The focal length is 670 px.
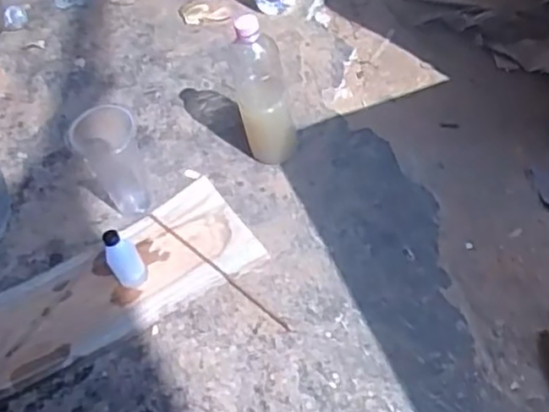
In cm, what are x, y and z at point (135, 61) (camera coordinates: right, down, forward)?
(-26.0, -27.2, 125.7)

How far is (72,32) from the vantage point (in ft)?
4.381

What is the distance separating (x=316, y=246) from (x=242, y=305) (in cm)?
13.6

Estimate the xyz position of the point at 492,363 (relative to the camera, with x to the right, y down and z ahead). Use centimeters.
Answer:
(28.5, 20.4, 88.8)

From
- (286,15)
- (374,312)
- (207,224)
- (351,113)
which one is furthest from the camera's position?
(286,15)

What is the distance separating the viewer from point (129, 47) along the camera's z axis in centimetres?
128.0

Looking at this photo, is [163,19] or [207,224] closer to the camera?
[207,224]

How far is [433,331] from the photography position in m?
0.880

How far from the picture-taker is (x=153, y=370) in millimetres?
894

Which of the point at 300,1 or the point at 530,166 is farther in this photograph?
the point at 300,1

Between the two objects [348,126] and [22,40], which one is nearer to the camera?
[348,126]

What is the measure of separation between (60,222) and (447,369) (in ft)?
1.986

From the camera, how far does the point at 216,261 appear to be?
967 mm

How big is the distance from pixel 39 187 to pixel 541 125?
851mm

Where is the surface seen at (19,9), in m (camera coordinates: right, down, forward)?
(-0.514, -0.397, 1.356)

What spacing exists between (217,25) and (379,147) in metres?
0.418

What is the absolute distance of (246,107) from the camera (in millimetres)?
968

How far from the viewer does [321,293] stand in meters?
0.920

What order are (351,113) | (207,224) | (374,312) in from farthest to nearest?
1. (351,113)
2. (207,224)
3. (374,312)

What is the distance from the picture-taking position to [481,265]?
0.987 metres

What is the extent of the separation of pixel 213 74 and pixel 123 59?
0.193 metres

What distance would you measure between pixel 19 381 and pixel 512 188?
30.42 inches

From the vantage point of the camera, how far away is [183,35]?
1279mm
